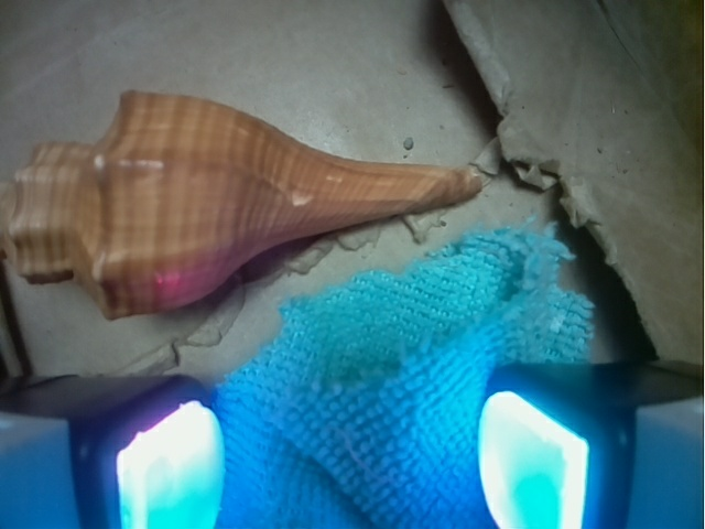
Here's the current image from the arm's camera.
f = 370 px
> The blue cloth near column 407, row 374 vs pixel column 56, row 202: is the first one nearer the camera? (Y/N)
N.
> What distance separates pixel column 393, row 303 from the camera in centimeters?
7.0 centimeters.
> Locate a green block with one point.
Not in this picture.
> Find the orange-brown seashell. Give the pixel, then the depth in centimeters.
column 198, row 205, 4.5 centimeters
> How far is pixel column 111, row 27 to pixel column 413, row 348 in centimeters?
8.7 centimeters.
